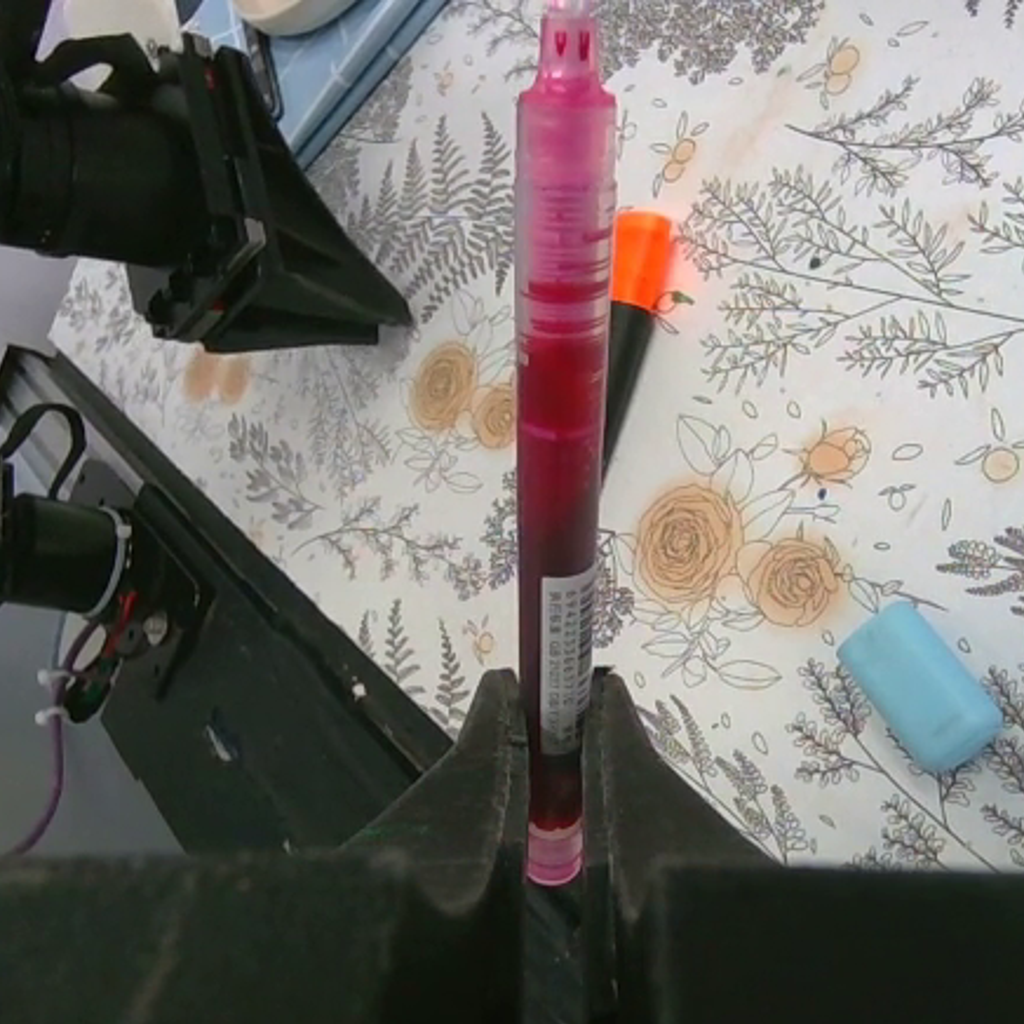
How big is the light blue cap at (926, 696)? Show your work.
Physical size ≈ 4.1 cm
Endpoints: (867, 622), (974, 756)
Apparent size = √((974 - 867)² + (756 - 622)²) = 171 px
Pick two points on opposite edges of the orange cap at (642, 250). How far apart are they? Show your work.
Physical size ≈ 3.3 cm
Endpoints: (640, 306), (644, 212)
Apparent size = √((644 - 640)² + (306 - 212)²) = 94 px
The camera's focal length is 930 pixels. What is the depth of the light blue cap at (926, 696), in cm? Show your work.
Depth = focal length × physical size / apparent size = 930 × 4.1 / 171 = 22.3 cm
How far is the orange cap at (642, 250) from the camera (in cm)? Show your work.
Depth = focal length × physical size / apparent size = 930 × 3.3 / 94 = 32.6 cm
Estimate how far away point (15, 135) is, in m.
0.28
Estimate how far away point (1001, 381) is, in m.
0.24
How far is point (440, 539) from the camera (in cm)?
37.4
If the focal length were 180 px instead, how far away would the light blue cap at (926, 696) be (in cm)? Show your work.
Depth = focal length × physical size / apparent size = 180 × 4.1 / 171 = 4.3 cm
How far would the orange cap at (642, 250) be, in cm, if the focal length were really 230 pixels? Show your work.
Depth = focal length × physical size / apparent size = 230 × 3.3 / 94 = 8.1 cm
